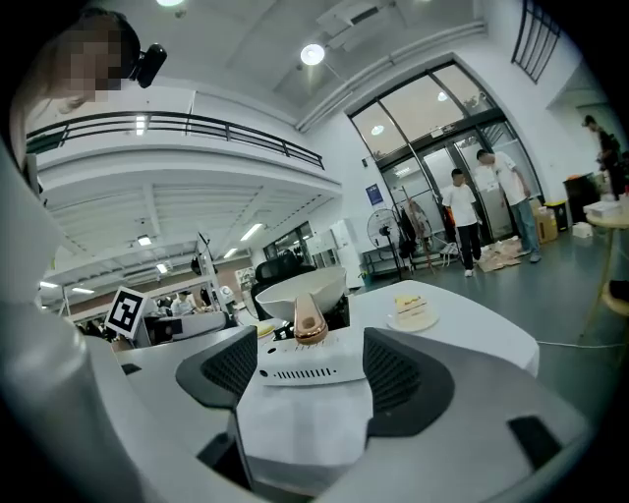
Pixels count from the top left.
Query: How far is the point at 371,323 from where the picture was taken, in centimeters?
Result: 42.7
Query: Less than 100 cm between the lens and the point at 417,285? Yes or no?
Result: Yes.
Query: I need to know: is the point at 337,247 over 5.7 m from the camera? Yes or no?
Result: No.
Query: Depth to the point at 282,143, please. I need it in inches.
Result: 109.2
